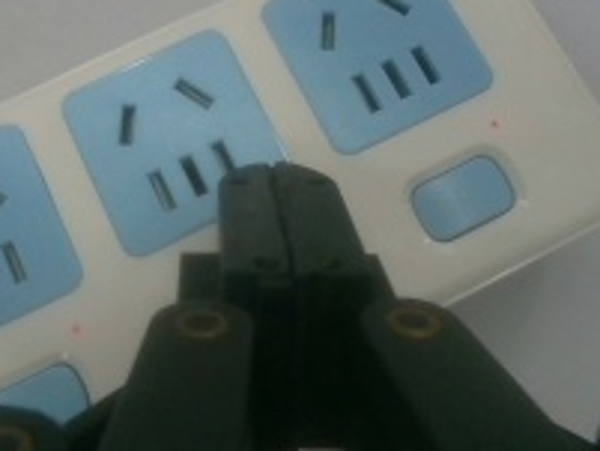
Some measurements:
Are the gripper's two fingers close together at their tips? Yes, they are.
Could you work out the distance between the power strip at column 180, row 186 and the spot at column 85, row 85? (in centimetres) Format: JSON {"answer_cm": 2.7}
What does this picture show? A dark robot gripper with closed jaws is held over a white power strip with blue socket panels and blue buttons.
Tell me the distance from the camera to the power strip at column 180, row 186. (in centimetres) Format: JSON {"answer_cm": 11.6}
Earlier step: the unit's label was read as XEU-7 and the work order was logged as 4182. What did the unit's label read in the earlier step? XEU-7
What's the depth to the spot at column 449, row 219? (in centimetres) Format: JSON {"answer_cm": 12.0}
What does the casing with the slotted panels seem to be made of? It seems to be made of hard plastic.
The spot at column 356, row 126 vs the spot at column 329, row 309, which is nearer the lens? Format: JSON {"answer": "spot at column 329, row 309"}
